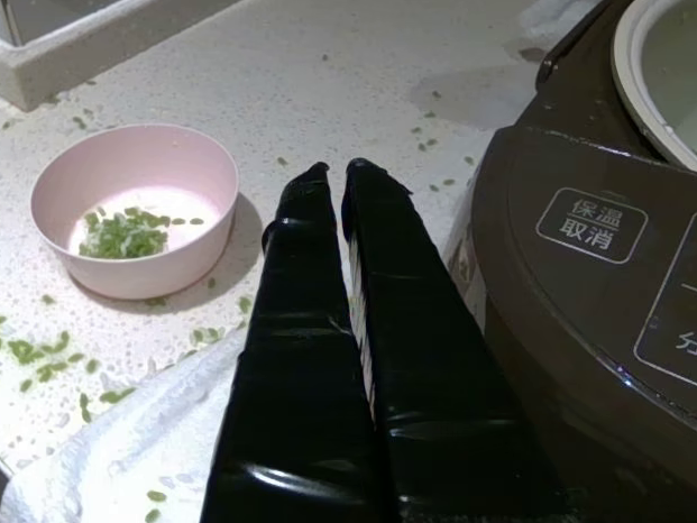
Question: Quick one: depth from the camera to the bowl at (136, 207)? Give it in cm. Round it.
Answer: I'd say 44 cm.

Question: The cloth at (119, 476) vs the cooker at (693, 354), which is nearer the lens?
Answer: The cooker, it seems.

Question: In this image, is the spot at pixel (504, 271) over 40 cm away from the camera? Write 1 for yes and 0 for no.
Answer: 0

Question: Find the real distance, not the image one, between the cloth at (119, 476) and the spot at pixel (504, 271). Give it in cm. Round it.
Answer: Estimated: 22 cm.

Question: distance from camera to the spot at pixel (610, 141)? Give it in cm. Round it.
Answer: I'd say 26 cm.

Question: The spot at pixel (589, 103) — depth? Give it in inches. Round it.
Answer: It's about 11 in away.

